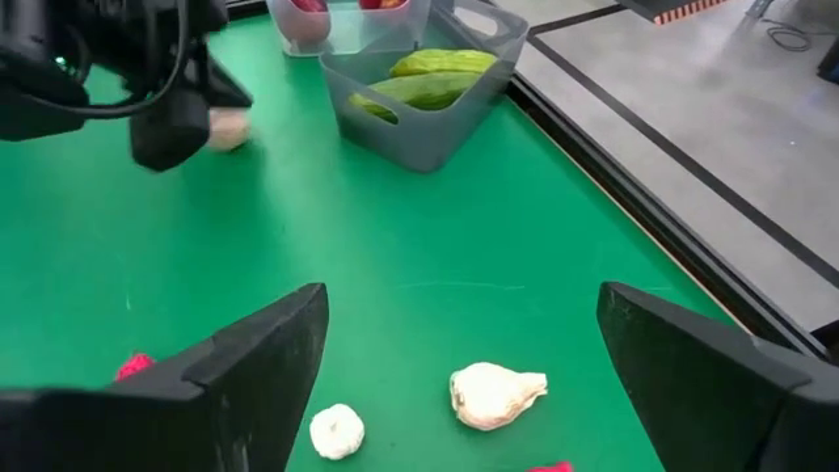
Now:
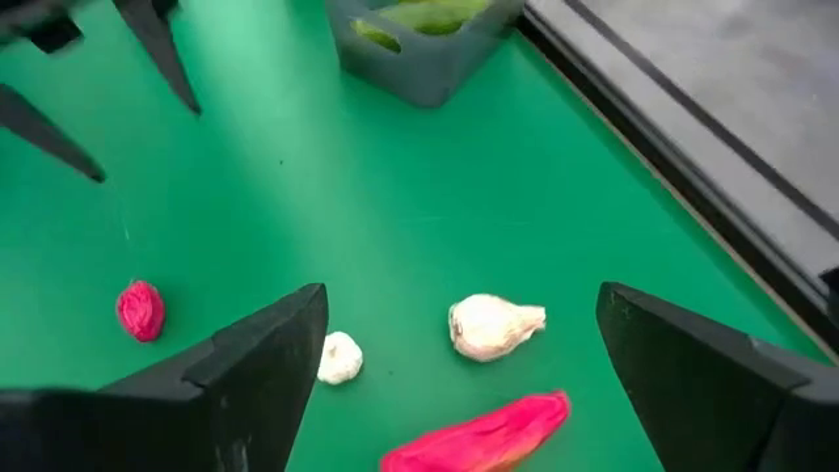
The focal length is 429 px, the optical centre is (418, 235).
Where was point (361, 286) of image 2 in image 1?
[361, 354]
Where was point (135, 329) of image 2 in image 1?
hidden
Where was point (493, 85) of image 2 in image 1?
[486, 150]
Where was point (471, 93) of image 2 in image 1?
[465, 158]
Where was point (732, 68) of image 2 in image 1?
[711, 117]
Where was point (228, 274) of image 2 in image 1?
hidden
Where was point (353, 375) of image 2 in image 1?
[354, 449]
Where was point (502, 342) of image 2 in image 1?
[504, 413]
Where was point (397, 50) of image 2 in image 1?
[395, 122]
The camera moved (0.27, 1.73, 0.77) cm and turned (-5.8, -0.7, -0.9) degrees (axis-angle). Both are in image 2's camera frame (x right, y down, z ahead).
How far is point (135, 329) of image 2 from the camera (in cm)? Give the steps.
Match in image 1: hidden, so can't triangulate
Estimated depth ≈ 27.1 cm
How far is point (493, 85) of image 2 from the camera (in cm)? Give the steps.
Match in image 1: (486, 150)
Lens distortion: small
Corrected for the turn = (486, 150) rotated by (5.8, 0.7, 0.9) degrees = (495, 105)
Parallax in y = 105 - 85 = 20 px
Pixels from centre = 105 - 235 = -130 px
Depth = (focal length * move down - pixels from centre * move ahead) / parallax = (429 * 1.73 - (-130) * 0.77) / 20 = (742.17 - (-100.1)) / 20 = 842.27 / 20 = 42.1 cm
